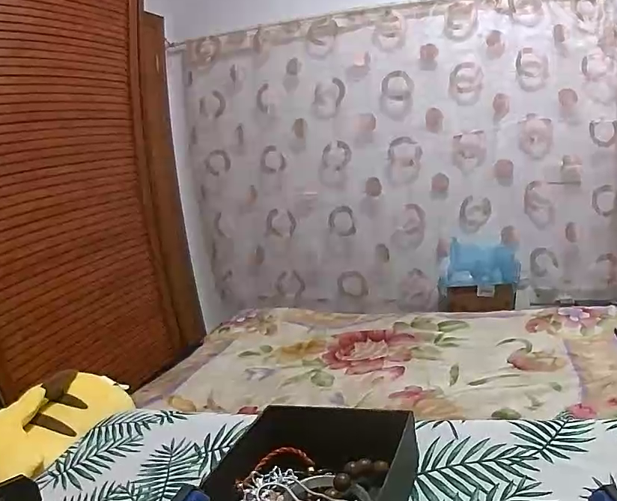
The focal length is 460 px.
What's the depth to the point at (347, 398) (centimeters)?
103.2 centimeters.

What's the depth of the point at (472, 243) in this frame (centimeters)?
209.5 centimeters.

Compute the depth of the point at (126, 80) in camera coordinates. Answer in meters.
1.356 meters.

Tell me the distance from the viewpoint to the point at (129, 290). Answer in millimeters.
1334 millimeters.

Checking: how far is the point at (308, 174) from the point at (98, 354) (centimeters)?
140.4 centimeters.

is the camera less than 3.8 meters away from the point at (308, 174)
Yes.

